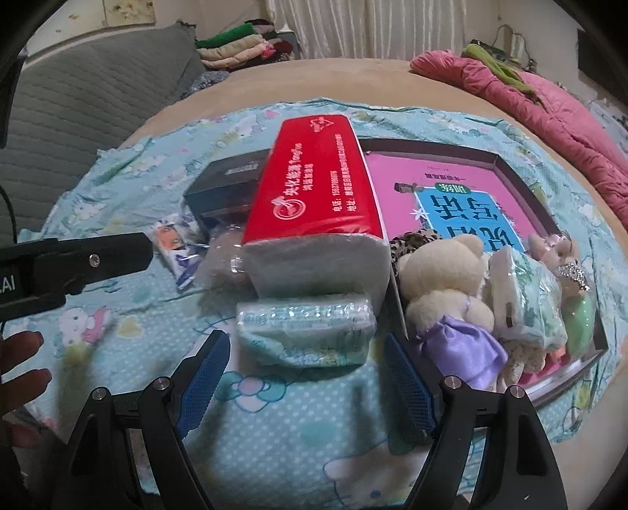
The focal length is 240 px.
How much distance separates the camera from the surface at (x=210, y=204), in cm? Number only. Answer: 19.6
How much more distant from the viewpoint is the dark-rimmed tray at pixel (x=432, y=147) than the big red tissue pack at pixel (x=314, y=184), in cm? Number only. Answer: 13.4
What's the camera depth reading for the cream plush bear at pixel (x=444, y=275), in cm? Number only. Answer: 11.7
